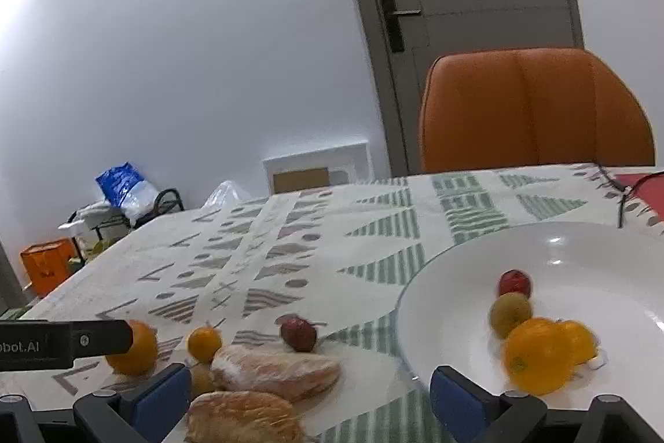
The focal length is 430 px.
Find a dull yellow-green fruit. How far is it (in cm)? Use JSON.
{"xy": [510, 311], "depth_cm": 22.6}
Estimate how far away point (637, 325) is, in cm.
20.4
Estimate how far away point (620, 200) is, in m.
0.353
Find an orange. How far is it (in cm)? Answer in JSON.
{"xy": [535, 350], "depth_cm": 18.0}
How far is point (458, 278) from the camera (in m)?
0.269
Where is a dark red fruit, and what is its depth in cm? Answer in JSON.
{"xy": [297, 332], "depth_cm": 27.3}
